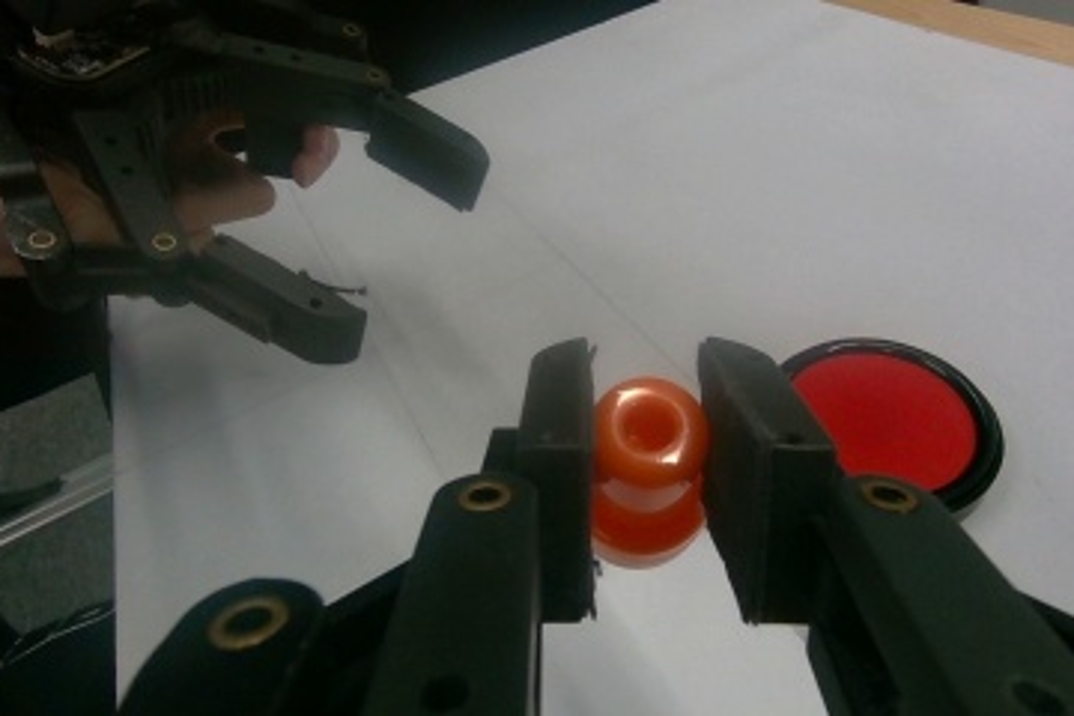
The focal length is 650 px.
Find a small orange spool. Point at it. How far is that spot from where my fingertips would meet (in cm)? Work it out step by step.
Where the fingertips would meet: at (640, 395), depth ≈ 11.2 cm
Small orange spool: at (648, 419), depth ≈ 9.3 cm
Forward = object depth - fingertip depth = 9.3 - 11.2 = -1.9 cm
Right of the fingertips ≈ 0.0 cm
Down from the fingertips ≈ 0.2 cm
Total distance = sqrt(forward^2 + right^2 + down^2) = sqrt((-1.9)^2 + 0.0^2 + 0.2^2) = 1.9 cm
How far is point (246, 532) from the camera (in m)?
0.218
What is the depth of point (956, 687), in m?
0.046
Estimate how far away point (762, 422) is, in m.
0.078
